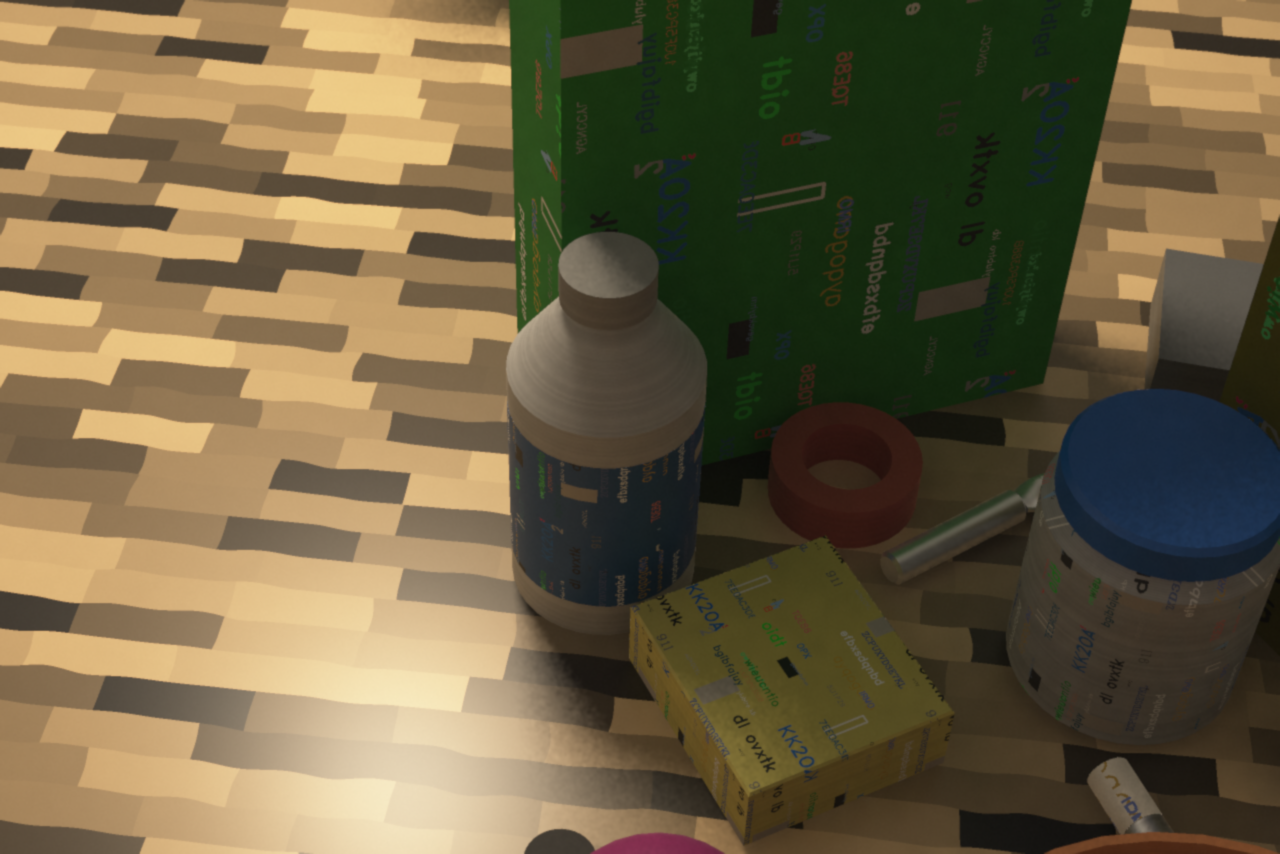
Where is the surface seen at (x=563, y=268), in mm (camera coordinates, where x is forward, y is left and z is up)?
(614, 23, 47)

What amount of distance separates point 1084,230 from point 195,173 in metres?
0.369

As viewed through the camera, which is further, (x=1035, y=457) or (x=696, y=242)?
(x=1035, y=457)

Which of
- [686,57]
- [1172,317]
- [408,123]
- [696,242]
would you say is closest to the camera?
[686,57]

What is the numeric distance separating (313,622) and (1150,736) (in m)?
0.278

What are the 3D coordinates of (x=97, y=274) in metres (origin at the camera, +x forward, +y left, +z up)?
(0.813, 0.214, 0.060)

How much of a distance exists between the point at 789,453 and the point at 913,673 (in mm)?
109

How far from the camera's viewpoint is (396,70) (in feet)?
2.989

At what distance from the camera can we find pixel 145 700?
0.669 metres

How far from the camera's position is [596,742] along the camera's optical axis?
0.662m

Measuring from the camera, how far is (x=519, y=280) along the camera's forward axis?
2.368 ft

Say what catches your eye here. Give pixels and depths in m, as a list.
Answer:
- box (788, 688): 0.644 m
- jar (1146, 566): 0.605 m

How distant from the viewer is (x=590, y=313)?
61.1cm

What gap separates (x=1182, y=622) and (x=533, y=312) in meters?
0.242

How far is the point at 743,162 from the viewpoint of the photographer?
65.0cm

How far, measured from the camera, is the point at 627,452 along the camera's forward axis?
24.79 inches

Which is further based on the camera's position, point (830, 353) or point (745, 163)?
point (830, 353)

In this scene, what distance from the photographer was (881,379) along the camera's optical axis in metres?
0.748
